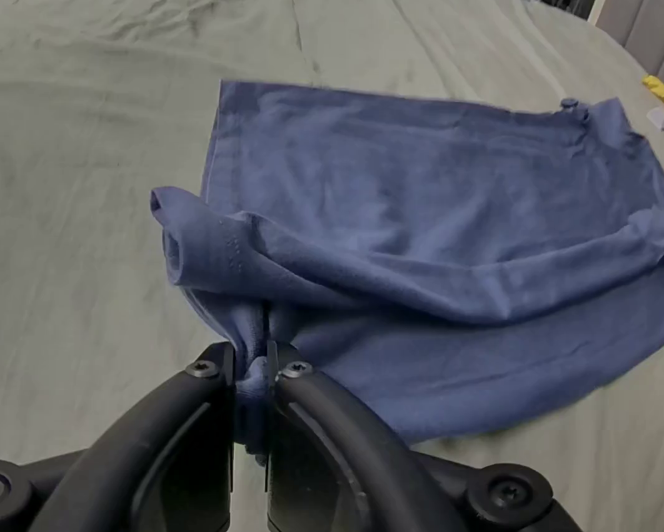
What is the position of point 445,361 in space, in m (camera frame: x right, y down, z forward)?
(0.063, 0.053, 0.190)

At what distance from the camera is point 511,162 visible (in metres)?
0.311

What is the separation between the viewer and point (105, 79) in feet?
0.938

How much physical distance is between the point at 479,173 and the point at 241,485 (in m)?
0.287

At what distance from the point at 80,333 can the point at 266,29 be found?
0.414 m

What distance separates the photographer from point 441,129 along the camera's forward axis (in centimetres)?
31.7

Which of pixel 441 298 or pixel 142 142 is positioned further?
pixel 142 142

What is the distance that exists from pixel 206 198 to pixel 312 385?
18.7cm

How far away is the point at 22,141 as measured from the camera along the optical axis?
0.226 metres

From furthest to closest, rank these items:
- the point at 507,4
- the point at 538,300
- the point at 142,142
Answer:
the point at 507,4, the point at 142,142, the point at 538,300

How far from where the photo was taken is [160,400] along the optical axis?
74mm

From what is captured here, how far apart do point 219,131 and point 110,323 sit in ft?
0.577

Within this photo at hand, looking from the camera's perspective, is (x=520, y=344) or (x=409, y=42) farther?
(x=409, y=42)

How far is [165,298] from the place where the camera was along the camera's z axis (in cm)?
20.3

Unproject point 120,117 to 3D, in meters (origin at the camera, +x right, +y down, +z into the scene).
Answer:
(-0.190, -0.131, 0.264)

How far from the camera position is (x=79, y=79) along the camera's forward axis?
0.279 metres

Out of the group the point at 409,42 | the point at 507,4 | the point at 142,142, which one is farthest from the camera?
the point at 507,4

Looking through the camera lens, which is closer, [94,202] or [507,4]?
[94,202]

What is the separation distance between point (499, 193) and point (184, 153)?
265mm

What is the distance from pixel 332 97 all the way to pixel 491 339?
0.246 m

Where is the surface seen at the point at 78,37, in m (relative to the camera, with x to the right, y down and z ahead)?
(-0.332, -0.299, 0.320)

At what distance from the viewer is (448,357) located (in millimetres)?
191

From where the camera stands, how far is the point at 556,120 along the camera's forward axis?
1.208 feet
